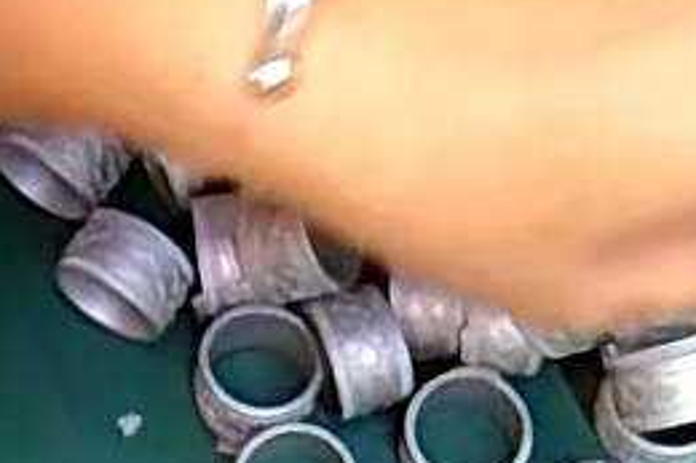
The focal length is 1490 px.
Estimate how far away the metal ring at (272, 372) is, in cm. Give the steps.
Opposite edges: (236, 306), (235, 453)
Physical size ~ 3.2 cm
Size in pixels = sqrt((236 - 235)**2 + (453 - 306)**2) = 147 px
Depth = focal length * physical size / size in pixels = 1490 * 3.2 / 147 = 32.4 cm
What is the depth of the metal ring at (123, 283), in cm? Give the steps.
Opposite edges: (69, 238), (179, 312)
Physical size ~ 3.0 cm
Size in pixels = sqrt((179 - 69)**2 + (312 - 238)**2) = 133 px
Depth = focal length * physical size / size in pixels = 1490 * 3.0 / 133 = 33.6 cm
